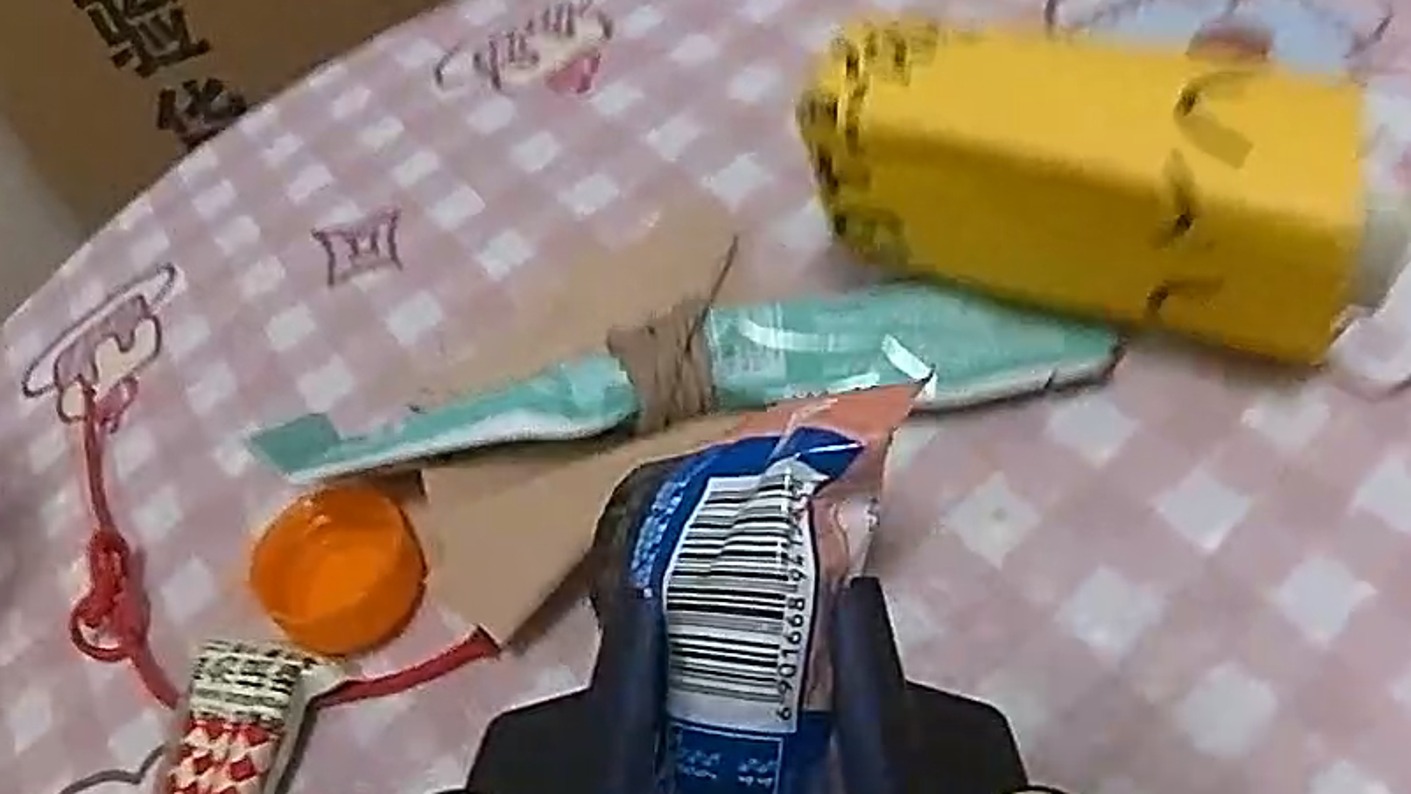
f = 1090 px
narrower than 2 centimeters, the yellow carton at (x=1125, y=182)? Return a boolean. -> False
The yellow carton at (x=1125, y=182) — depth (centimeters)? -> Roughly 14.8 centimeters.
